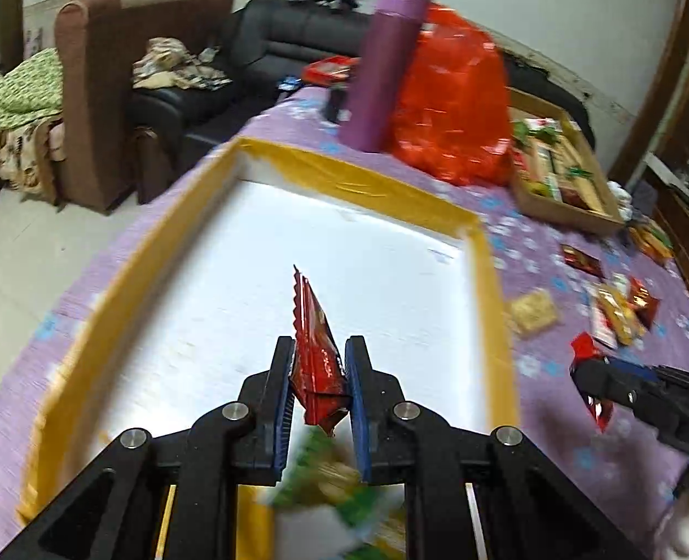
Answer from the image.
<question>Give an estimate of the distance between the purple roll at pixel x=386, y=63 and the red snack packet at pixel x=317, y=354.</question>
<answer>35.1 centimetres</answer>
<question>Between the point at x=239, y=250 and the red plastic bag at pixel x=457, y=96, which is further from where the shot was taken?</question>
<answer>the red plastic bag at pixel x=457, y=96</answer>
<question>What's the difference between how far the purple roll at pixel x=386, y=63 is and how far the red snack packet at pixel x=317, y=354 is from the camera?</question>
<answer>22.0 centimetres</answer>
<question>Between the point at x=272, y=150 and the point at x=562, y=180, which is at greater depth?</question>
<answer>the point at x=562, y=180</answer>
<question>i need the depth for the point at x=228, y=65</question>
<answer>123.5 centimetres</answer>
<question>Quick one: the point at x=334, y=494 or the point at x=116, y=384, which is farther out from the camera?</question>
<answer>the point at x=116, y=384</answer>
